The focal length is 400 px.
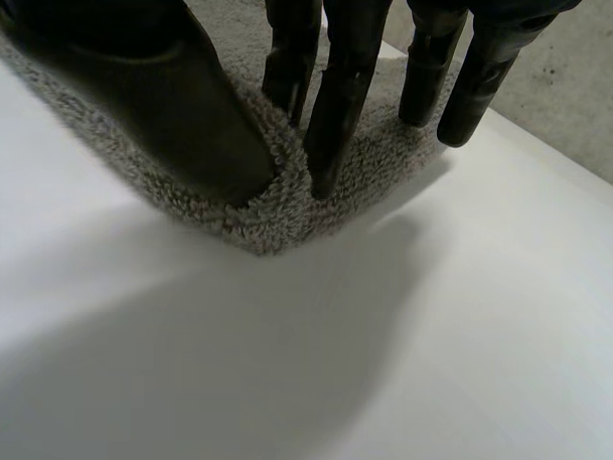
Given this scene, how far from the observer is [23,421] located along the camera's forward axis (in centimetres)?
14.8

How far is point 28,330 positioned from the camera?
0.551ft

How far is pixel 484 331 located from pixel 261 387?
0.14 meters

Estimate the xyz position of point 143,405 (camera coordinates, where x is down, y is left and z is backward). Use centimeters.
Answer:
(7.4, 6.9, -16.5)

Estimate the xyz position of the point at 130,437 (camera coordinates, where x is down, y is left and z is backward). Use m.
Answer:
(0.083, 0.070, -0.156)

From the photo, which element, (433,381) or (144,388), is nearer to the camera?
(144,388)

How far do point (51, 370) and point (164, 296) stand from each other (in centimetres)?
5.6

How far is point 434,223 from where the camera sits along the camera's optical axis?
0.970 ft

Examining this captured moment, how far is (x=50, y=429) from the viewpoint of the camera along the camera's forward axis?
0.490 feet

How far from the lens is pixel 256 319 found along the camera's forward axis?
201 millimetres

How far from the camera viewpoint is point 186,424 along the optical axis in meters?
0.17

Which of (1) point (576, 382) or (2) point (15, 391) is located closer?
(2) point (15, 391)

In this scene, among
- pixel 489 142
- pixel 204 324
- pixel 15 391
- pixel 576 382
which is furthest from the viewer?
pixel 489 142

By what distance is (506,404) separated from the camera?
215 millimetres

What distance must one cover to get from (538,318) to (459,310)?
0.217 ft

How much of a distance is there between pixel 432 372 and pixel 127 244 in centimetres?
17.7

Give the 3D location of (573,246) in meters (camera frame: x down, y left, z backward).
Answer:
(0.014, -0.238, -0.354)

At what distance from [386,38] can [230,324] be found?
0.60m

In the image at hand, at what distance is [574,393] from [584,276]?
128 millimetres

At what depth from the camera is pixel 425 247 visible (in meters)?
0.27

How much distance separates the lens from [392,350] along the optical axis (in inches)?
8.40

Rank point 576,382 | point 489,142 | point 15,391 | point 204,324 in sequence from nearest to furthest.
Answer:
point 15,391
point 204,324
point 576,382
point 489,142

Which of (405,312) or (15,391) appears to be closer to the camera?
(15,391)
